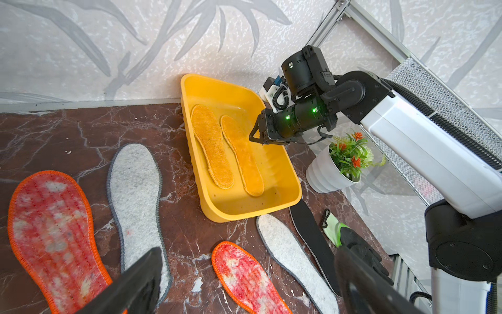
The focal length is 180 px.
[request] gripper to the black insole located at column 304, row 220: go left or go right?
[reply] Hmm, right.
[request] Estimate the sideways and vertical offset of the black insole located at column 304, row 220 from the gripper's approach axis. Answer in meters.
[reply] Go 0.144m right and 0.268m down.
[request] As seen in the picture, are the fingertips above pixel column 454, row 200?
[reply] No.
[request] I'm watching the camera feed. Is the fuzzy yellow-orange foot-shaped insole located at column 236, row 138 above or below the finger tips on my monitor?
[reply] In the image, the fuzzy yellow-orange foot-shaped insole located at column 236, row 138 is above the finger tips.
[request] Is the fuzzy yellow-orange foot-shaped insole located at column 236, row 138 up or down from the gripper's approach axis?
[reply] Go down.
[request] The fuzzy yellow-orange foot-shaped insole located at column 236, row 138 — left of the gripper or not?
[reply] Yes
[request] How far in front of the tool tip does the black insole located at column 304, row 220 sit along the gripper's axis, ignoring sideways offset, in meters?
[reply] Approx. 0.284m.
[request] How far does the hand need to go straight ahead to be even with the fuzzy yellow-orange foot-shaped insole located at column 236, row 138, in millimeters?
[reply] About 397mm.
